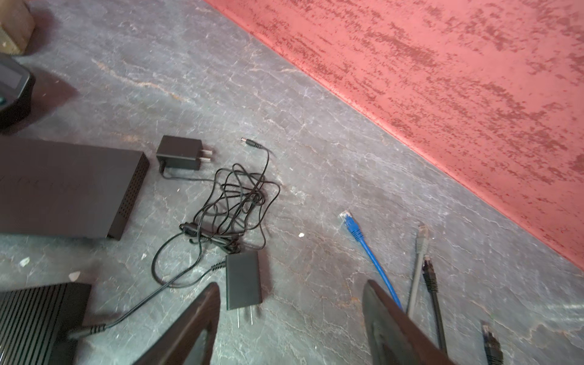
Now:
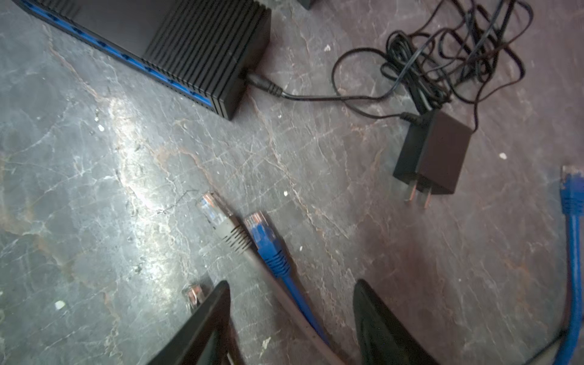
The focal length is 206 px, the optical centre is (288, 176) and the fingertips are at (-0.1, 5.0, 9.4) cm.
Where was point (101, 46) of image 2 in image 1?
out of view
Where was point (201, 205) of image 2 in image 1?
out of view
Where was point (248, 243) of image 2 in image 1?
out of view
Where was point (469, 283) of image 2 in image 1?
[323, 344]
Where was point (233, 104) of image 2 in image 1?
[67, 358]
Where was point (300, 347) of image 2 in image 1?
out of view
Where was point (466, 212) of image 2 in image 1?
[295, 292]
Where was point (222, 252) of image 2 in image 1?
out of view
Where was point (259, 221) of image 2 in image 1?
out of view
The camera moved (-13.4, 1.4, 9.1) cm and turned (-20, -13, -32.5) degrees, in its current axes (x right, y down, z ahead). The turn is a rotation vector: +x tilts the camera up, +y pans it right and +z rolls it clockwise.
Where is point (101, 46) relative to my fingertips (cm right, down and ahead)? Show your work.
In image 1: out of view, so can't triangulate
Depth ≈ 12.7 cm
Right of the camera ≈ -11.6 cm
Down from the camera ≈ -7.6 cm
From the fingertips = (right, down, depth) − fingertips = (-11.6, -7.6, 12.7) − (-0.1, 5.0, 9.4) = (-11.5, -12.6, 3.3) cm
Between the fingers? no
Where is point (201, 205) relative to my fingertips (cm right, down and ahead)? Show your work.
In image 1: out of view, so can't triangulate
Depth ≈ 13.1 cm
Right of the camera = (x − centre x) × depth ÷ focal length = (201 − 288) × 13.1 ÷ 206 = -5.5 cm
Down from the camera = (y − centre y) × depth ÷ focal length = (205 − 176) × 13.1 ÷ 206 = 1.8 cm
From the fingertips = (right, down, depth) − fingertips = (-5.5, 1.8, 13.1) − (-0.1, 5.0, 9.4) = (-5.4, -3.2, 3.7) cm
Between the fingers? no
